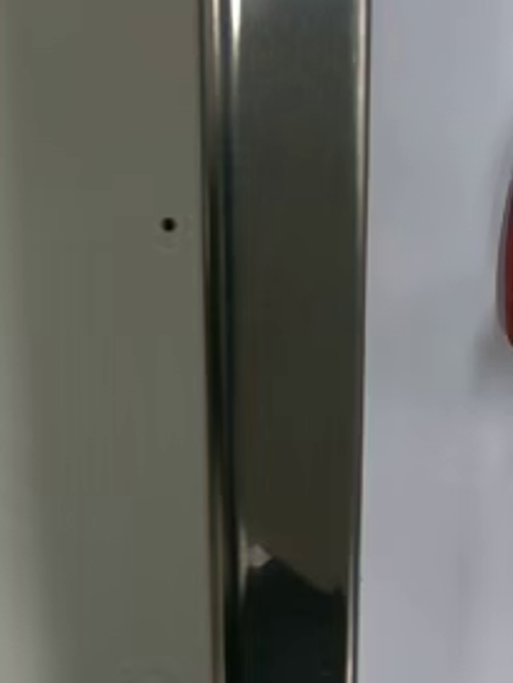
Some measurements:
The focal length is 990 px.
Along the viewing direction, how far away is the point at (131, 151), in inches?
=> It's roughly 4.7 inches from the lens.
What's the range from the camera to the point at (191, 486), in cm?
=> Roughly 12.7 centimetres.
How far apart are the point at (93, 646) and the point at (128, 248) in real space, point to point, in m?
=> That's roughly 0.052 metres.
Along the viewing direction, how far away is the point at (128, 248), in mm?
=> About 121 millimetres from the camera.
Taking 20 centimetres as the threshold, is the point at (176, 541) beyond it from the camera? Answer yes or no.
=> no
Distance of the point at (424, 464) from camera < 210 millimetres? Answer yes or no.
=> yes
